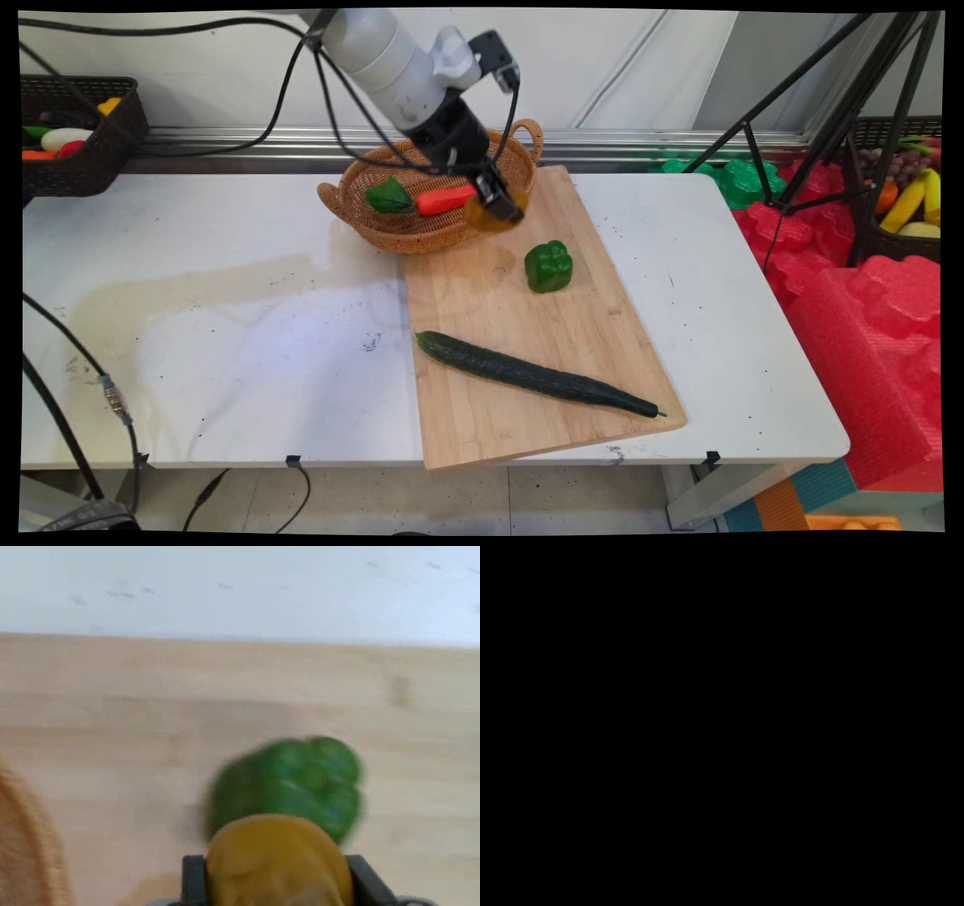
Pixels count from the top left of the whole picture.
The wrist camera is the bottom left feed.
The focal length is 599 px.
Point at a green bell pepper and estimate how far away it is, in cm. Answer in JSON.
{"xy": [291, 785], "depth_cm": 29.1}
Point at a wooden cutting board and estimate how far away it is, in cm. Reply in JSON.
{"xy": [93, 704], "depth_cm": 39.9}
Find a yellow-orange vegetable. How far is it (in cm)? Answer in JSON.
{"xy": [286, 893], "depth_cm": 14.8}
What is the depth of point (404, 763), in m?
0.372
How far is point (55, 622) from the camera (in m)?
0.434
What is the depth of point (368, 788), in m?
0.368
